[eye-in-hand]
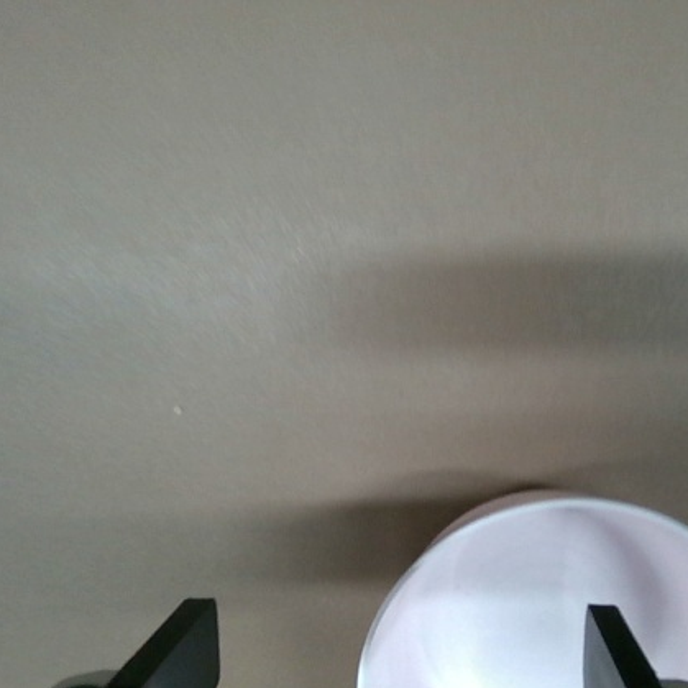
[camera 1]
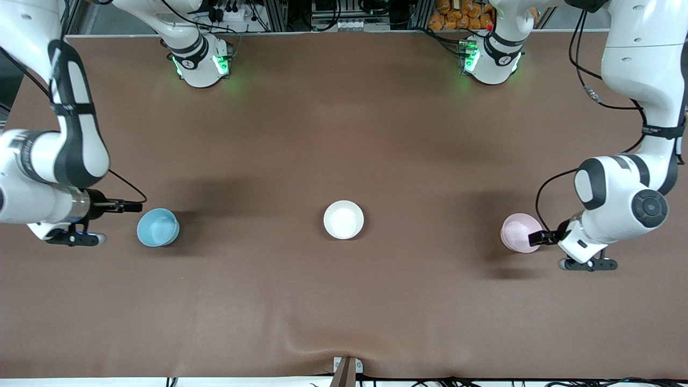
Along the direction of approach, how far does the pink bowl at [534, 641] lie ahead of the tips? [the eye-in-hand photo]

Approx. 52 millimetres.

